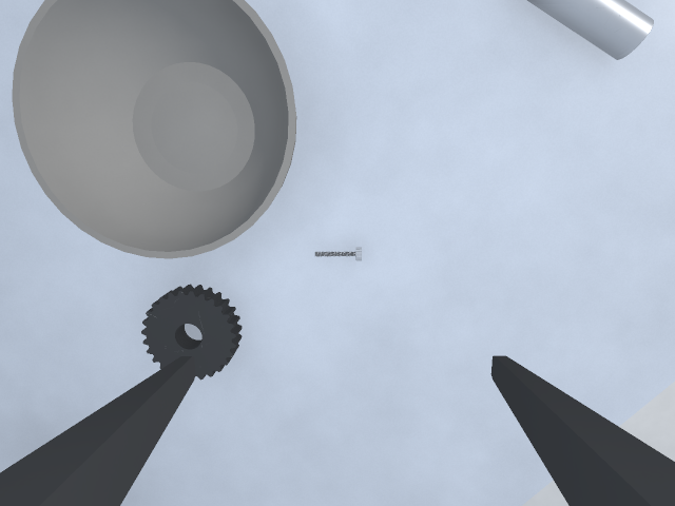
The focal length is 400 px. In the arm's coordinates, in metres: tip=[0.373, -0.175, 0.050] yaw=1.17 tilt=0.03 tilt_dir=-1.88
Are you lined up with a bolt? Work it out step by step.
Bolt: at (346, 253)
Spot straight below the gripper: (347, 284)
Error right in the image ≈ 0.000 m
Error up in the image ≈ 0.018 m
Image right, in the arm's axes = (cos(yaw), sin(yaw)) = (cos(1.17), sin(1.17)) = (0.390, 0.921)
Image up, in the arm's axes = (-sin(yaw), cos(yaw)) = (-0.921, 0.390)
Move = error right × image right + error up × image up = 0.000 × (0.390, 0.921) + 0.018 × (-0.921, 0.390) = (-0.017, 0.007) m
Goal = tip + move = (0.373, -0.175) + (-0.017, 0.007) = (0.356, -0.168) m
Length of the move = √((-0.017)² + 0.007²) = 0.018 m
Lined up (within 0.02 m)? 0.018 < 0.02, so yes
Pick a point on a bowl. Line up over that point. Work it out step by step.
Bowl: at (155, 119)
Spot straight below the gripper: (347, 284)
Error right in the image ≈ -0.095 m
Error up in the image ≈ 0.086 m
Image right, in the arm's axes = (cos(yaw), sin(yaw)) = (cos(1.17), sin(1.17)) = (0.390, 0.921)
Image up, in the arm's axes = (-sin(yaw), cos(yaw)) = (-0.921, 0.390)
Move = error right × image right + error up × image up = -0.095 × (0.390, 0.921) + 0.086 × (-0.921, 0.390) = (-0.116, -0.054) m
Goal = tip + move = (0.373, -0.175) + (-0.116, -0.054) = (0.257, -0.229) m
Length of the move = √((-0.116)² + (-0.054)²) = 0.128 m
Lined up to begin with (within 0.02 m)? 0.128 ≥ 0.02, so no
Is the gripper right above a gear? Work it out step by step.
Gear: at (199, 313)
Spot straight below the gripper: (347, 284)
Error right in the image ≈ -0.077 m
Error up in the image ≈ -0.013 m
Image right, in the arm's axes = (cos(yaw), sin(yaw)) = (cos(1.17), sin(1.17)) = (0.390, 0.921)
Image up, in the arm's axes = (-sin(yaw), cos(yaw)) = (-0.921, 0.390)
Move = error right × image right + error up × image up = -0.077 × (0.390, 0.921) + (-0.013) × (-0.921, 0.390) = (-0.018, -0.076) m
Goal = tip + move = (0.373, -0.175) + (-0.018, -0.076) = (0.355, -0.251) m
Length of the move = √((-0.018)² + (-0.076)²) = 0.078 m
Lined up (within 0.02 m)? 0.078 ≥ 0.02, so no
